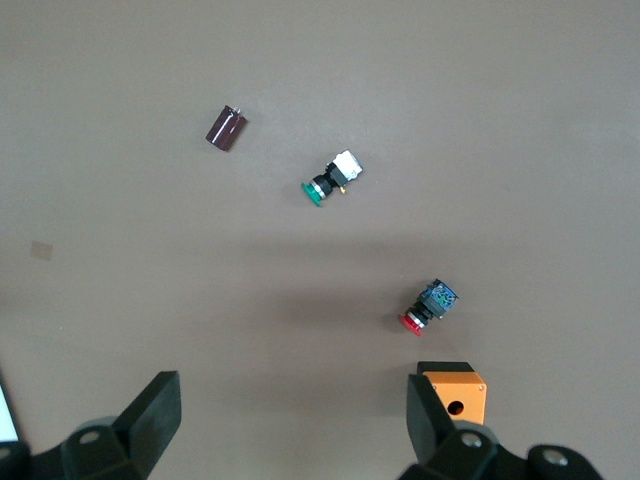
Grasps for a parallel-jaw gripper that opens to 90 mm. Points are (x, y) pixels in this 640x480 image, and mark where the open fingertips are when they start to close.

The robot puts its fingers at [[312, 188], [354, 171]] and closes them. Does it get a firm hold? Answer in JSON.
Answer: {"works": false, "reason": "too_narrow"}

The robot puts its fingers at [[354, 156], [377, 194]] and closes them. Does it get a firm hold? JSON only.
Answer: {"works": false, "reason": "finger_hits_object"}

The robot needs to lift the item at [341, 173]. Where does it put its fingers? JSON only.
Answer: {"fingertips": [[319, 162], [347, 197]]}

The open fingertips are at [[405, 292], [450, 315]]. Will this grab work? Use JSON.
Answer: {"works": true}

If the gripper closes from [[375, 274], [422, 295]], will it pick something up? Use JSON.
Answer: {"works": false, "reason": "finger_hits_object"}

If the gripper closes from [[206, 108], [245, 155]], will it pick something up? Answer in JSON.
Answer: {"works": true}

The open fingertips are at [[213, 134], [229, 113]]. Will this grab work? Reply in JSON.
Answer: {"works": false, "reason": "too_narrow"}

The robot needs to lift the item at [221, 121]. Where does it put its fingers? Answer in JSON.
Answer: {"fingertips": [[211, 118], [244, 140]]}

